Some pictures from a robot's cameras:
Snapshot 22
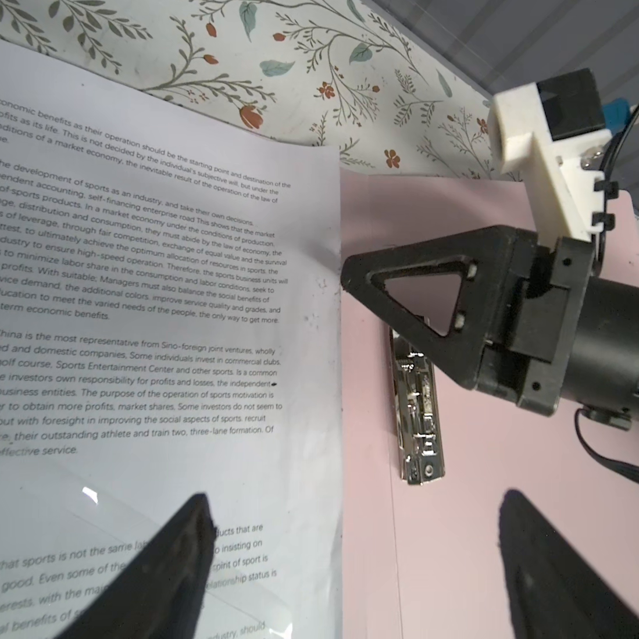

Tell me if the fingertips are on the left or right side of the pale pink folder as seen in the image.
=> left
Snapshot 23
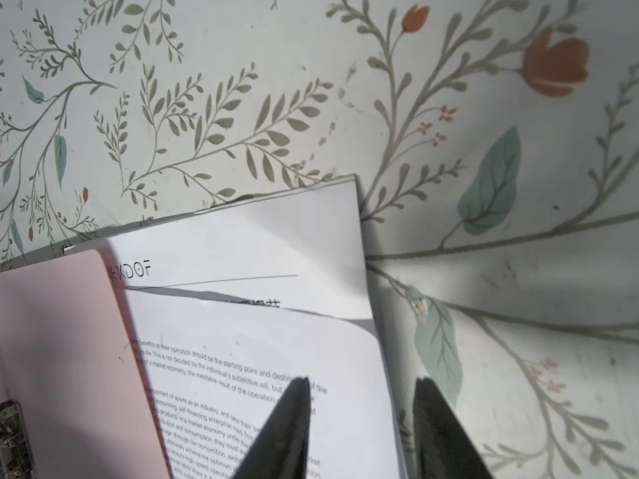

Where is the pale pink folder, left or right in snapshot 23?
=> left
